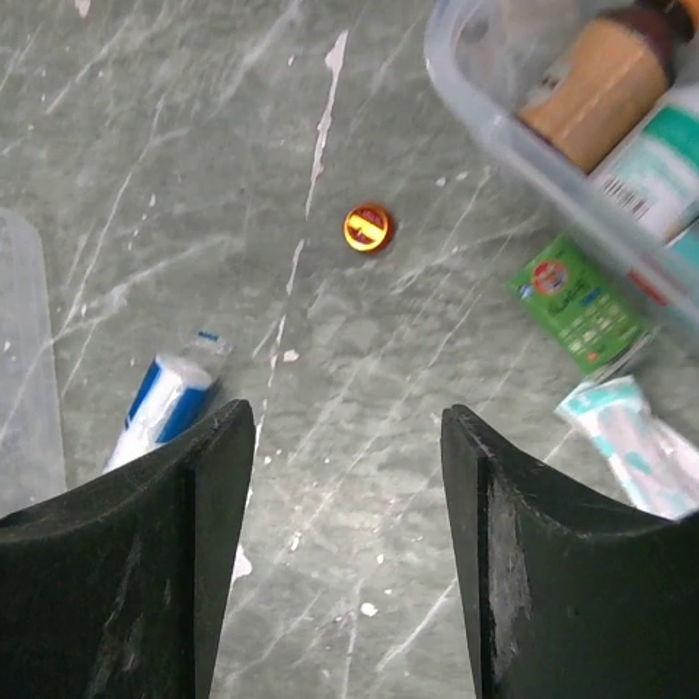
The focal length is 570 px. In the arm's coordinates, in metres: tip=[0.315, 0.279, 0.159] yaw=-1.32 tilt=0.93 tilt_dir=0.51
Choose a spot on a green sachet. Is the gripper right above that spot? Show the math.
Green sachet: at (574, 299)
Spot straight below the gripper: (457, 380)
Error right in the image ≈ 0.055 m
Error up in the image ≈ 0.038 m
Image right, in the arm's axes = (cos(yaw), sin(yaw)) = (cos(-1.32), sin(-1.32)) = (0.248, -0.969)
Image up, in the arm's axes = (-sin(yaw), cos(yaw)) = (0.969, 0.248)
Move = error right × image right + error up × image up = 0.055 × (0.248, -0.969) + 0.038 × (0.969, 0.248) = (0.050, -0.044) m
Target = tip + move = (0.315, 0.279) + (0.050, -0.044) = (0.365, 0.235) m
Distance to move = √(0.050² + (-0.044)²) = 0.067 m
Lined up (within 0.02 m)? 0.067 ≥ 0.02, so no
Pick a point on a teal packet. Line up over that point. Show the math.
Teal packet: at (642, 444)
Spot straight below the gripper: (457, 380)
Error right in the image ≈ 0.084 m
Error up in the image ≈ -0.027 m
Image right, in the arm's axes = (cos(yaw), sin(yaw)) = (cos(-1.32), sin(-1.32)) = (0.248, -0.969)
Image up, in the arm's axes = (-sin(yaw), cos(yaw)) = (0.969, 0.248)
Move = error right × image right + error up × image up = 0.084 × (0.248, -0.969) + (-0.027) × (0.969, 0.248) = (-0.005, -0.088) m
Target = tip + move = (0.315, 0.279) + (-0.005, -0.088) = (0.310, 0.191) m
Distance to move = √((-0.005)² + (-0.088)²) = 0.088 m
Lined up before moving (within 0.02 m)? 0.088 ≥ 0.02, so no
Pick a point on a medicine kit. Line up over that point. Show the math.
Medicine kit: at (548, 175)
Spot straight below the gripper: (457, 380)
Error right in the image ≈ 0.046 m
Error up in the image ≈ 0.064 m
Image right, in the arm's axes = (cos(yaw), sin(yaw)) = (cos(-1.32), sin(-1.32)) = (0.248, -0.969)
Image up, in the arm's axes = (-sin(yaw), cos(yaw)) = (0.969, 0.248)
Move = error right × image right + error up × image up = 0.046 × (0.248, -0.969) + 0.064 × (0.969, 0.248) = (0.073, -0.029) m
Target = tip + move = (0.315, 0.279) + (0.073, -0.029) = (0.388, 0.250) m
Distance to move = √(0.073² + (-0.029)²) = 0.079 m
Lined up before moving (within 0.02 m)? 0.079 ≥ 0.02, so no
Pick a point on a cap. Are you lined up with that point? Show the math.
Cap: at (367, 229)
Spot straight below the gripper: (457, 380)
Error right in the image ≈ -0.045 m
Error up in the image ≈ 0.077 m
Image right, in the arm's axes = (cos(yaw), sin(yaw)) = (cos(-1.32), sin(-1.32)) = (0.248, -0.969)
Image up, in the arm's axes = (-sin(yaw), cos(yaw)) = (0.969, 0.248)
Move = error right × image right + error up × image up = -0.045 × (0.248, -0.969) + 0.077 × (0.969, 0.248) = (0.063, 0.063) m
Target = tip + move = (0.315, 0.279) + (0.063, 0.063) = (0.378, 0.342) m
Distance to move = √(0.063² + 0.063²) = 0.089 m
Lined up (within 0.02 m)? 0.089 ≥ 0.02, so no
